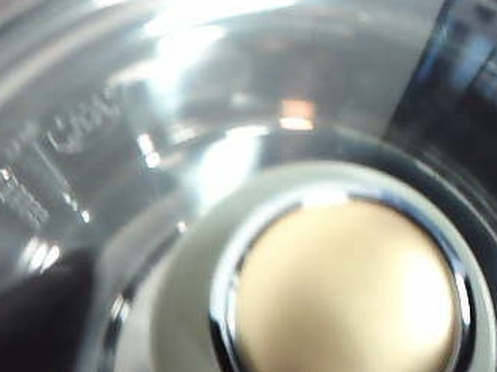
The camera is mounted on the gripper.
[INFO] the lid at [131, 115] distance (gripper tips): 0.111 m
